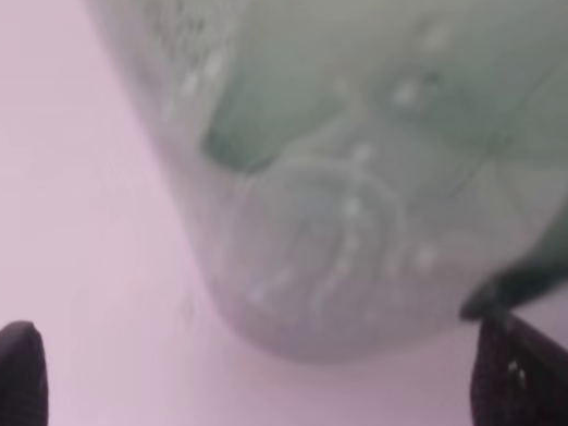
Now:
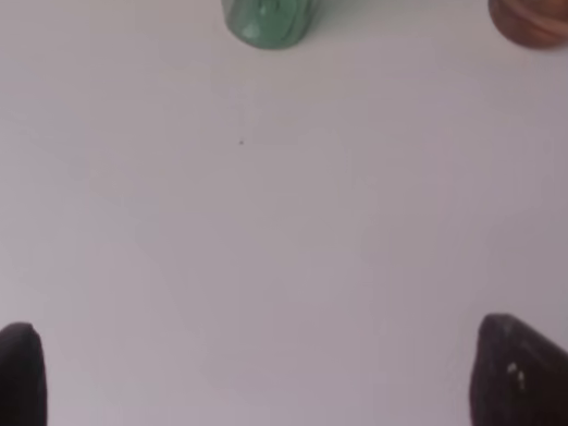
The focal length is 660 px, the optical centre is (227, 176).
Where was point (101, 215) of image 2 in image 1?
out of view
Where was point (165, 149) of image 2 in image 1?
out of view
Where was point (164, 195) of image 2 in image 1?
out of view
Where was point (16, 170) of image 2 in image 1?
out of view
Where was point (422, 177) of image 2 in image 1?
out of view
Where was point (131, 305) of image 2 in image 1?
out of view
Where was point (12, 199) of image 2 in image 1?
out of view
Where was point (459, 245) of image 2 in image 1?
out of view
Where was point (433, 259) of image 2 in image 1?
out of view
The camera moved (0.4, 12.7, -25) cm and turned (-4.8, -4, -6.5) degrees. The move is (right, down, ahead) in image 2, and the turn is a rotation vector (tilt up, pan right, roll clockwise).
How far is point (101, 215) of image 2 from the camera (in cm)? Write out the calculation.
Same point in image 1: out of view, so can't triangulate
Depth by eye: about 39.7 cm
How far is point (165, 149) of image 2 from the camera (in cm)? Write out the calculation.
Same point in image 1: out of view, so can't triangulate
Depth by eye: about 40.8 cm
